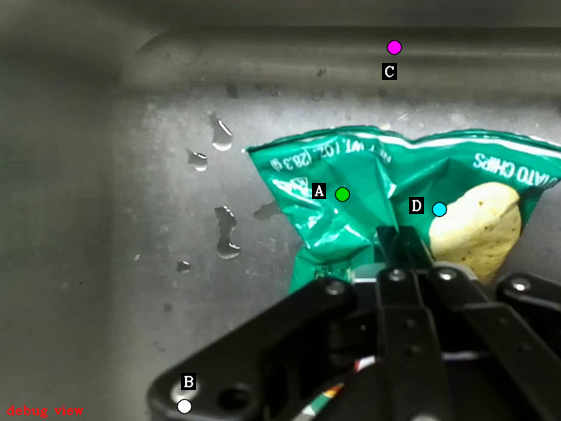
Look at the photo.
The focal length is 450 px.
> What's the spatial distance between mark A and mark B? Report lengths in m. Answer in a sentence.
That's roughly 0.106m.
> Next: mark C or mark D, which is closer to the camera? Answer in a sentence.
Mark D is in front.
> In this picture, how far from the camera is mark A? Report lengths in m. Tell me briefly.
Close to 0.171m.
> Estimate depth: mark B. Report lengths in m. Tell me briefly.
Approximately 0.083m.
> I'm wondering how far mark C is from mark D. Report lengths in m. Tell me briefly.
Just about 0.106m.
